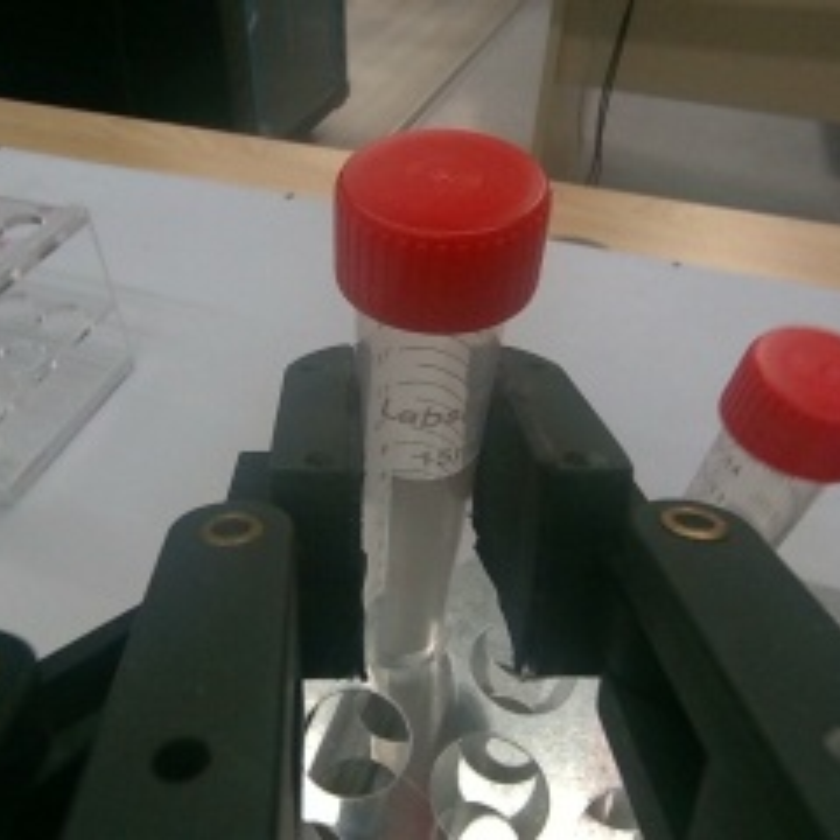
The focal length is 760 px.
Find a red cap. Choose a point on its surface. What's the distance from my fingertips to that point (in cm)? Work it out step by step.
Where the fingertips would meet: pixel (423, 464), depth ~ 11.2 cm
Red cap: pixel (442, 190), depth ~ 6.8 cm
Ahead = object depth - fingertip depth = 6.8 - 11.2 = -4.4 cm
Right of the fingertips ~ -0.2 cm
Down from the fingertips ~ -2.7 cm
Straight-line distance = sqrt(ahead**2 + right**2 + down**2) = sqrt((-4.4)**2 + (-0.2)**2 + (-2.7)**2) = 5.2 cm
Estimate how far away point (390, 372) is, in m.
0.080
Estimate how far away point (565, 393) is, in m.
0.091
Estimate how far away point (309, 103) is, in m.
1.860
